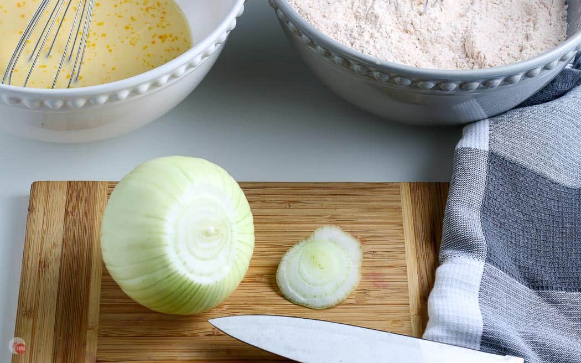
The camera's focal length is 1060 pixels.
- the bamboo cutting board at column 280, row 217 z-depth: 70.2 cm.
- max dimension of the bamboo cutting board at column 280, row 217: 27.0 cm.
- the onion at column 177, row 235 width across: 9.2 cm.
